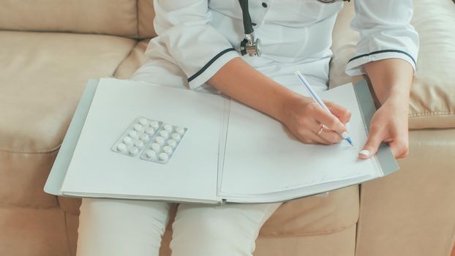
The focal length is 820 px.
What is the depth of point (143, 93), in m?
1.273
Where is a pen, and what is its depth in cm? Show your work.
Pixel: (320, 102)
Endpoints: (295, 71), (352, 145)
Size in pixels = √((352 - 295)² + (145 - 71)²) = 93 px
Real size ≈ 13.1 cm
Distance = focal length · real size / size in pixels = 820 · 13.1 / 93 = 115.5 cm
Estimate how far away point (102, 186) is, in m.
1.113
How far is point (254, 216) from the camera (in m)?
1.173
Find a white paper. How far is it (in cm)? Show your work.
Pixel: (136, 170)
Endpoints: (74, 152), (219, 134)
Size in pixels = √((219 - 74)² + (152 - 134)²) = 146 px
Real size ≈ 20.9 cm
Distance = focal length · real size / size in pixels = 820 · 20.9 / 146 = 117.4 cm
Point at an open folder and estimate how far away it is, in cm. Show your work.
Pixel: (208, 148)
Endpoints: (62, 145), (393, 157)
Size in pixels = √((393 - 62)² + (157 - 145)²) = 331 px
Real size ≈ 46.9 cm
Distance = focal length · real size / size in pixels = 820 · 46.9 / 331 = 116.2 cm
